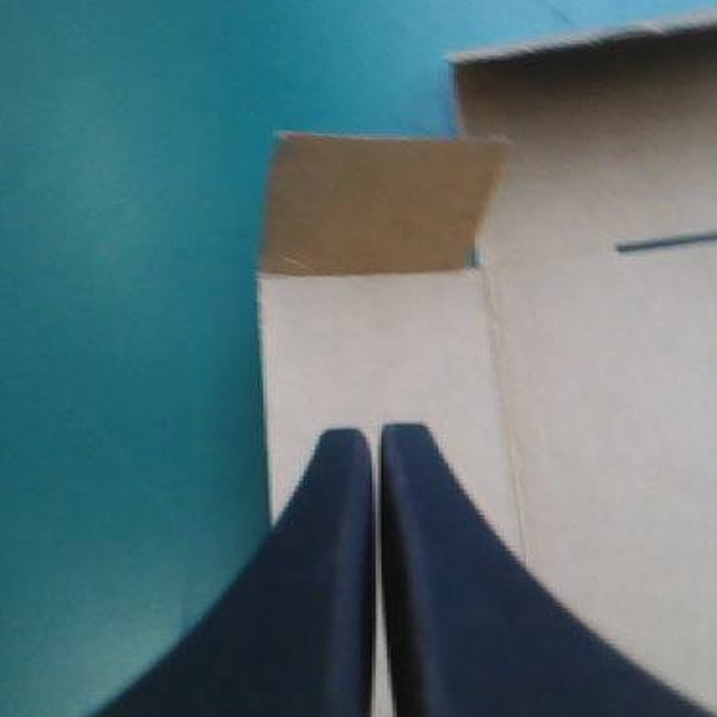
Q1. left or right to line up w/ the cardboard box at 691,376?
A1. right

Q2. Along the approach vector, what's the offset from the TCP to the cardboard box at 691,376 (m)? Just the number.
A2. 0.215

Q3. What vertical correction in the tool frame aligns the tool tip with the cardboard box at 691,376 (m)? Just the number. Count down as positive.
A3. 0.100

